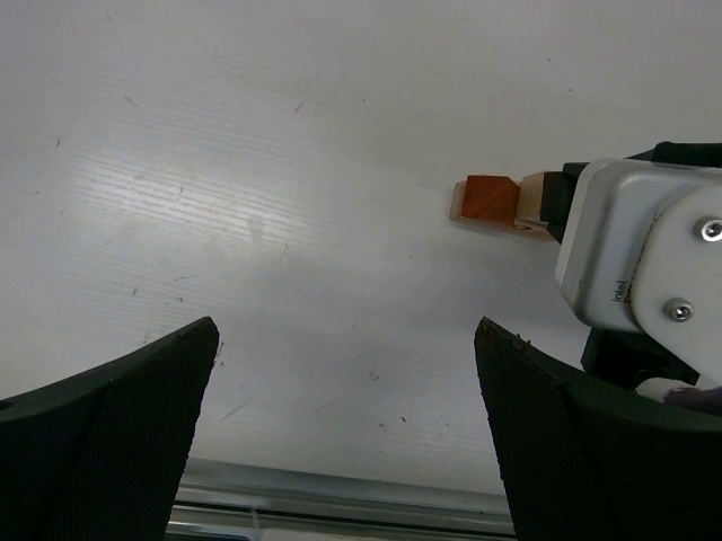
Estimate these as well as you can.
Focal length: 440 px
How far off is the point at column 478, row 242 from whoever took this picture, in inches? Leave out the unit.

14.1

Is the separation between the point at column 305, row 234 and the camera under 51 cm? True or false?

true

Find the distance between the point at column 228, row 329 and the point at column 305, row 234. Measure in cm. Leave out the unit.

9.0

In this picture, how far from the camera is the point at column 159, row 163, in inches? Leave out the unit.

12.3

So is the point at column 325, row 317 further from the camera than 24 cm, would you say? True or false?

true

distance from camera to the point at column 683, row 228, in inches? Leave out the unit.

3.9

